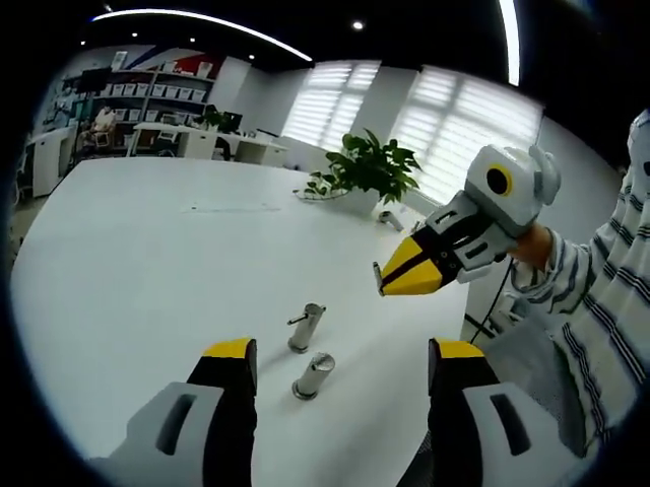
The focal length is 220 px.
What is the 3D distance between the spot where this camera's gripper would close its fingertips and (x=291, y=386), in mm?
120

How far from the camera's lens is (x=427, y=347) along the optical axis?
12.34 inches

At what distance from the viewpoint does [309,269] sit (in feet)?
1.297

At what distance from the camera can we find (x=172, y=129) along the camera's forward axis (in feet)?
6.154

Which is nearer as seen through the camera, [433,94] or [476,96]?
[476,96]

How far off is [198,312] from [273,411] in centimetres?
14.3

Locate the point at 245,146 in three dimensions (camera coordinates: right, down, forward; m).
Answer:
(-1.645, -1.779, 3.228)

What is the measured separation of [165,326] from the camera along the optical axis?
16.8 centimetres

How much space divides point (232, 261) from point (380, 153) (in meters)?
0.746

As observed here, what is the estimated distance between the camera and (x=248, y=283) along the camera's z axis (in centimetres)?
29.4

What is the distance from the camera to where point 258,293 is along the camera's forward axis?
0.287m

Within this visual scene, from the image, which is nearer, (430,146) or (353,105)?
(430,146)

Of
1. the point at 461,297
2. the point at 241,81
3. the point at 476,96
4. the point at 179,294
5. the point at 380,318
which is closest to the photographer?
the point at 179,294

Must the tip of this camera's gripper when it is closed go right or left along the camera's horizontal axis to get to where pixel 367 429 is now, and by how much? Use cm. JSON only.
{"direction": "right", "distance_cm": 2.6}

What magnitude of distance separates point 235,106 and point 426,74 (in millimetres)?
4203

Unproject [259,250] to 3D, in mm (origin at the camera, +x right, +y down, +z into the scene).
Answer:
(-148, 4, 384)

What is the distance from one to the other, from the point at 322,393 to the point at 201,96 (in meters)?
5.453

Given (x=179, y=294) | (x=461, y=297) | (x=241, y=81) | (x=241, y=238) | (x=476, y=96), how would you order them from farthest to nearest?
(x=241, y=81), (x=476, y=96), (x=461, y=297), (x=241, y=238), (x=179, y=294)

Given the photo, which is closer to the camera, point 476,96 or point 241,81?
point 476,96

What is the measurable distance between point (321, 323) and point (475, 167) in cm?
26.4

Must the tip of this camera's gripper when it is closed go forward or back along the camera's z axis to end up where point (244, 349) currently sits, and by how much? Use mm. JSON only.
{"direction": "back", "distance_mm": 27}

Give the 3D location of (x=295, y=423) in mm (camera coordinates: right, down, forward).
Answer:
(-41, 164, 147)

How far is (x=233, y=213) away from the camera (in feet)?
1.535

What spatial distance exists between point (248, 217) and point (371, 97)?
2990 millimetres

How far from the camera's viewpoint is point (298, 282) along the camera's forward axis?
13.67 inches

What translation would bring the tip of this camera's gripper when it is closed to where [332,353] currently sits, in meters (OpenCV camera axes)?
(-0.011, 0.073, 0.130)

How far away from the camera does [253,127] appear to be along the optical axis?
4337mm
